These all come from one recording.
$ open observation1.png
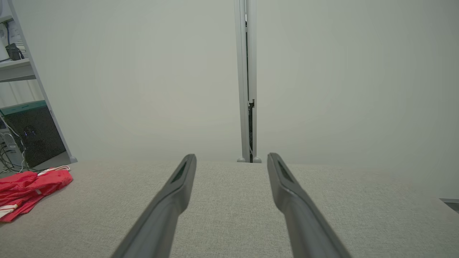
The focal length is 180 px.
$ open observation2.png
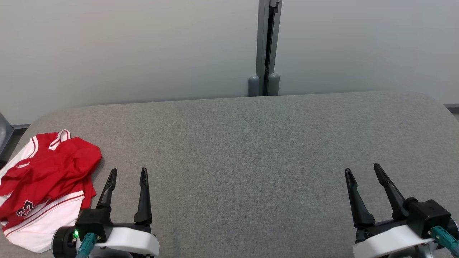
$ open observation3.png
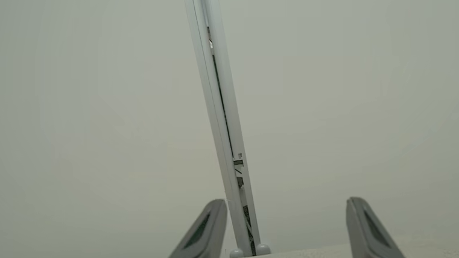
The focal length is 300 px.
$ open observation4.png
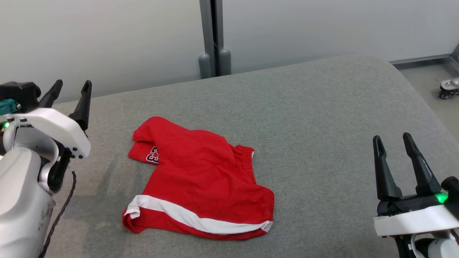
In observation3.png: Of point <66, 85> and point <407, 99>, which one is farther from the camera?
It would be point <66, 85>.
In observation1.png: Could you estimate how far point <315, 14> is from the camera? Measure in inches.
Maybe 22.2 inches.
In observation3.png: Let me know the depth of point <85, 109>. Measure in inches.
Estimated at 30.6 inches.
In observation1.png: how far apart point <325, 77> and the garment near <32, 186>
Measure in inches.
Close to 34.4 inches.
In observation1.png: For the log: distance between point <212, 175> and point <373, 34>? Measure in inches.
My estimate is 26.1 inches.
